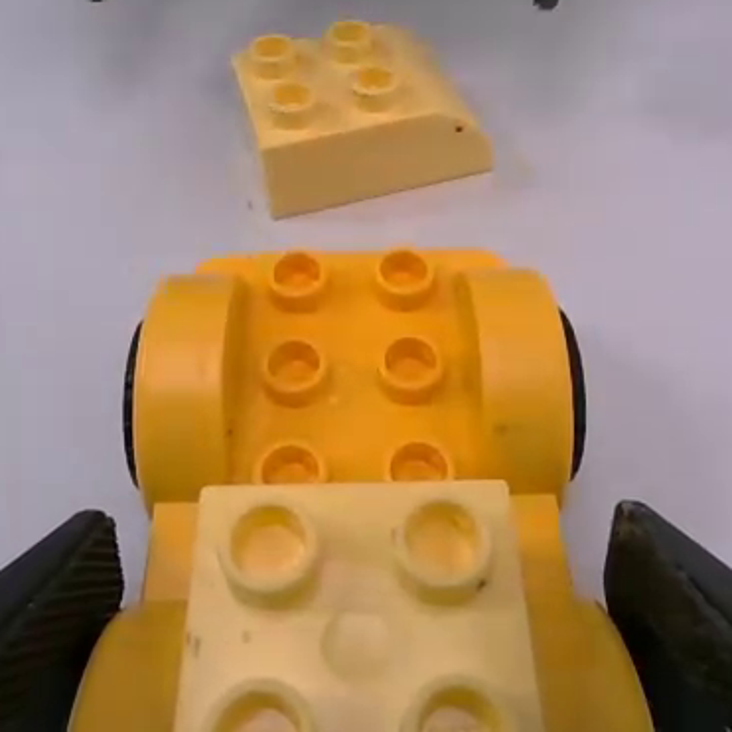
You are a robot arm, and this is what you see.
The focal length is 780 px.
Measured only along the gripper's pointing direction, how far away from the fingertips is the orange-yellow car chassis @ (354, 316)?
About 1.1 inches.
